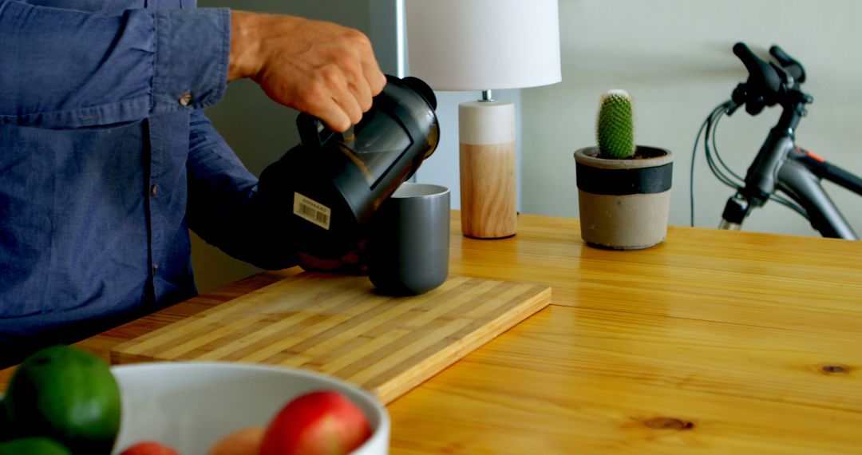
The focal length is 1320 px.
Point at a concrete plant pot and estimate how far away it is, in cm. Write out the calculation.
Pixel: (624, 197)
Edge pixels: (611, 248), (638, 145)
Size in pixels = √((638 − 611)² + (248 − 145)²) = 106 px
Real size ≈ 11.2 cm
Depth = focal length × real size ÷ size in pixels = 1320 × 11.2 ÷ 106 = 139.5 cm
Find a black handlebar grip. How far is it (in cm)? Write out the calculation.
Pixel: (757, 69)
Edge pixels: (735, 44), (777, 92)
Size in pixels = √((777 − 735)² + (92 − 44)²) = 64 px
Real size ≈ 10.4 cm
Depth = focal length × real size ÷ size in pixels = 1320 × 10.4 ÷ 64 = 214.5 cm
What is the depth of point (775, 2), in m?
2.413
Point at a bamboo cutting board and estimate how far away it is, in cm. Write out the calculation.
Pixel: (345, 328)
Edge pixels: (114, 349), (548, 301)
Size in pixels = √((548 − 114)² + (349 − 301)²) = 437 px
Real size ≈ 36.1 cm
Depth = focal length × real size ÷ size in pixels = 1320 × 36.1 ÷ 437 = 109.0 cm
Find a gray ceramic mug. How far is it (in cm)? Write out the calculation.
Pixel: (409, 240)
Edge pixels: (397, 294), (424, 183)
Size in pixels = √((424 − 397)² + (294 − 183)²) = 114 px
Real size ≈ 10.1 cm
Depth = focal length × real size ÷ size in pixels = 1320 × 10.1 ÷ 114 = 116.9 cm
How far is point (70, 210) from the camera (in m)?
1.261
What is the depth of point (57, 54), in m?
1.004
